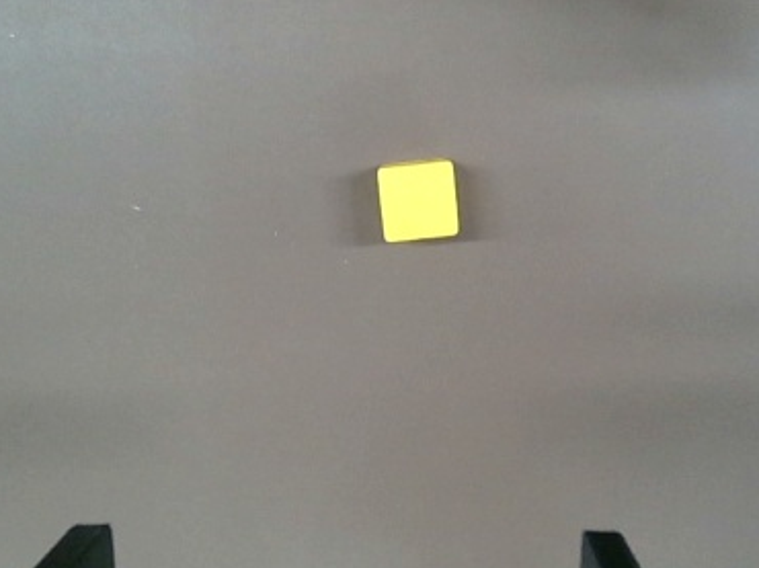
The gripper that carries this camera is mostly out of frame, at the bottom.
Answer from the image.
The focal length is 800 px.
How far ahead of the fingertips, along the gripper's axis, is the yellow block at (417, 191)?
366 mm
To get my fingers lined up with the yellow block at (417, 191), which way and how far do I move sideways?
Right: 21 mm
